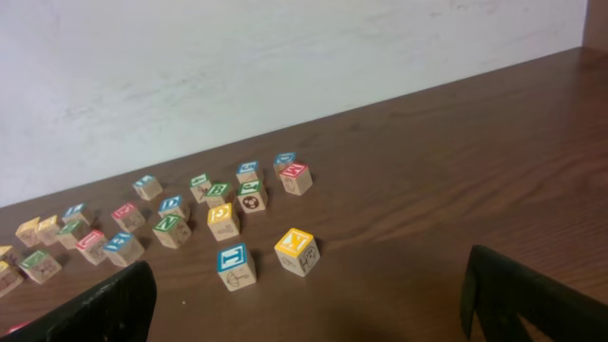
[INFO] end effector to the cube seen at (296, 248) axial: 16.5 centimeters
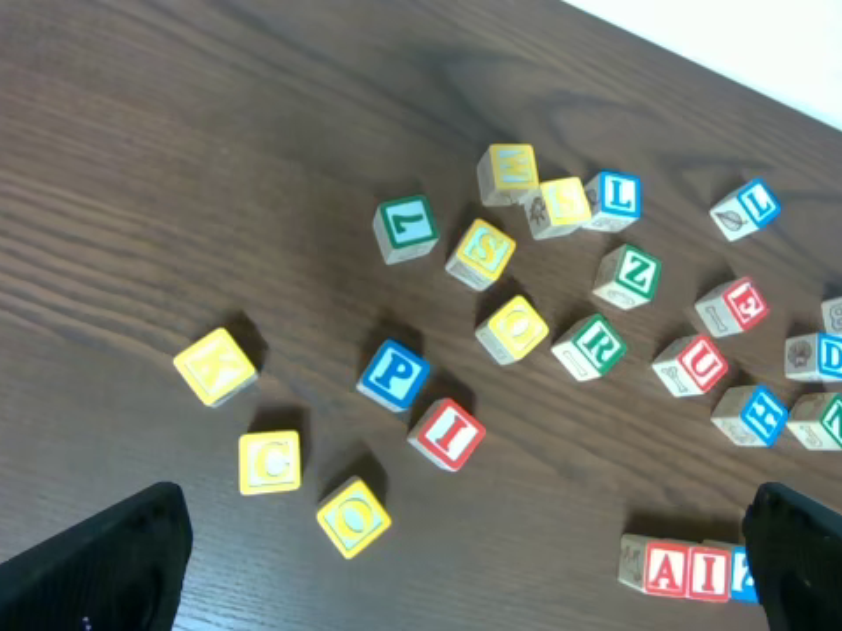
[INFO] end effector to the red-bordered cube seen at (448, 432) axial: 18.8 centimeters
